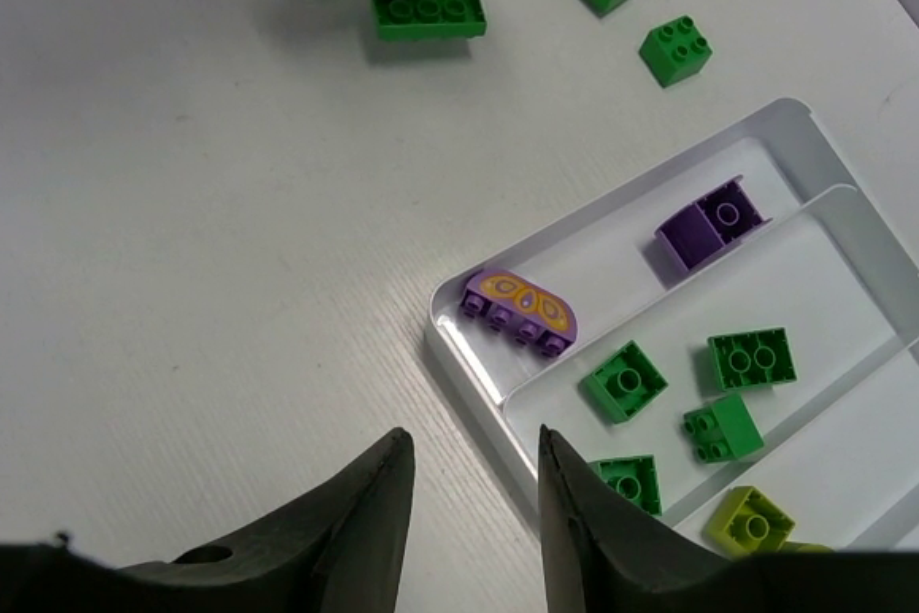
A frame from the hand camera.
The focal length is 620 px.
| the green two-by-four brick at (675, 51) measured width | 3.8 centimeters |
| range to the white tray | 37.7 centimeters |
